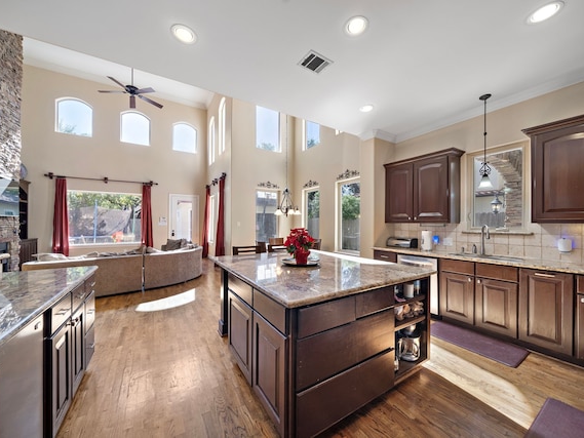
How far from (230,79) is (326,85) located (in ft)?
3.39

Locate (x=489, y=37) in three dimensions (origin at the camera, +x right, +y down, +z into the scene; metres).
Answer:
(1.60, -1.47, 1.89)

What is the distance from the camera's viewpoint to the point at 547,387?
184cm

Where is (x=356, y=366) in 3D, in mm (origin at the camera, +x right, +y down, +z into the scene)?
(421, 955, 1542)

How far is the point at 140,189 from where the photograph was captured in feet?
24.0

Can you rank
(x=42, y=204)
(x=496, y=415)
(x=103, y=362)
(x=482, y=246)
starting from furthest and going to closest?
(x=42, y=204), (x=482, y=246), (x=103, y=362), (x=496, y=415)

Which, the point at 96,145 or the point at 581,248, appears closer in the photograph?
the point at 581,248

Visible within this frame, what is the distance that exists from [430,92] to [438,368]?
9.56 ft

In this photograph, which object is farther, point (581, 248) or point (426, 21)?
point (581, 248)

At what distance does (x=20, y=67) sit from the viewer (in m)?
3.89

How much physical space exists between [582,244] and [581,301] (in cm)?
71

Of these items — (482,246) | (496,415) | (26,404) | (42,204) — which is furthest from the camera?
(42,204)

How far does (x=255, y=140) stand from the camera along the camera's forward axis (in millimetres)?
6543

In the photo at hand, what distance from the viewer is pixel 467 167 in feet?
10.7

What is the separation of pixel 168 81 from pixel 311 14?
6838mm

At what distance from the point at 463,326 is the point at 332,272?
2.14m

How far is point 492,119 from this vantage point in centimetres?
302

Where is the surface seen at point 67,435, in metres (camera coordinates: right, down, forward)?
(-1.33, 1.29, 1.47)

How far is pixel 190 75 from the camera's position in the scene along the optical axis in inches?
96.2

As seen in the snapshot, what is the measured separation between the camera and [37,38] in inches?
76.3

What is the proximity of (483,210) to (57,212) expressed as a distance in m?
9.08

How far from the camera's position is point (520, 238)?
277cm

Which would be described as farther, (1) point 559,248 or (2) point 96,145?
(2) point 96,145
